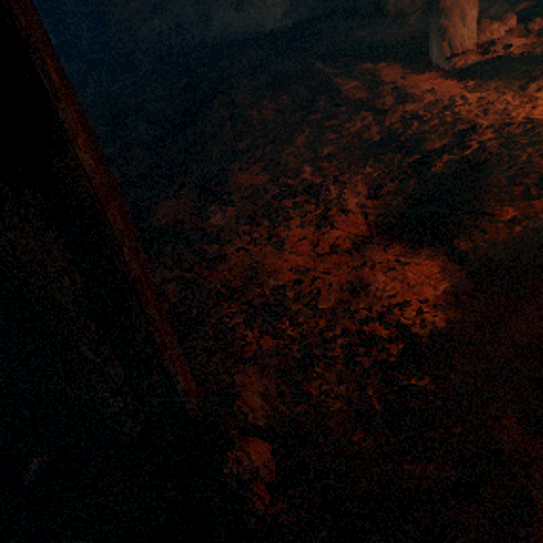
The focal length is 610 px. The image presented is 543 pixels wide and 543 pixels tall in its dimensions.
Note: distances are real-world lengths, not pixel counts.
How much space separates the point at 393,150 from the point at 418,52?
164 centimetres

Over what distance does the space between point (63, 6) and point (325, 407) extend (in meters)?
7.22

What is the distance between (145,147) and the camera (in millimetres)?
5267

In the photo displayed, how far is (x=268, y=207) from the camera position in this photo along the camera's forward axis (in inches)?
165

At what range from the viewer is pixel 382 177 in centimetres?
428

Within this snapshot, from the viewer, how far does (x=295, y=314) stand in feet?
10.8

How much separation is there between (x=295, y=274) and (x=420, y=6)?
12.8 feet

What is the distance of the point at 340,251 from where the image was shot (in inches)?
146

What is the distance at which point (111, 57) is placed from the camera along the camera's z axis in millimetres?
7517

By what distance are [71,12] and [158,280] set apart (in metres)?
5.83

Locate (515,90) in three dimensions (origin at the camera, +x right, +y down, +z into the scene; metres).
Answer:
(1.68, -1.28, 4.76)

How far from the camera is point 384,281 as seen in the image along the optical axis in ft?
10.8

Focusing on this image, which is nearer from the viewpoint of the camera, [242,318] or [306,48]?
[242,318]

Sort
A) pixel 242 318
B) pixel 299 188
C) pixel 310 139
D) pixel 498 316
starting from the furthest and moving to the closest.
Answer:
pixel 310 139
pixel 299 188
pixel 242 318
pixel 498 316

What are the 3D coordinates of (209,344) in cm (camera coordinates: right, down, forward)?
(-34, 39, 320)

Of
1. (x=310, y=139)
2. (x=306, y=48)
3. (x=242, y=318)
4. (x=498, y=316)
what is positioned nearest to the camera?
(x=498, y=316)

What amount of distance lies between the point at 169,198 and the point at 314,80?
1839mm

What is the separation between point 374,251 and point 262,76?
9.37ft

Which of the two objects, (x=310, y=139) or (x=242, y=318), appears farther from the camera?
(x=310, y=139)

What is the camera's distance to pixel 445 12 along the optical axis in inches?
201

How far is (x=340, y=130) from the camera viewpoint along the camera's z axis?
16.0 ft

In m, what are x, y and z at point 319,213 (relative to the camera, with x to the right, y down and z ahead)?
(0.28, -0.37, 4.09)
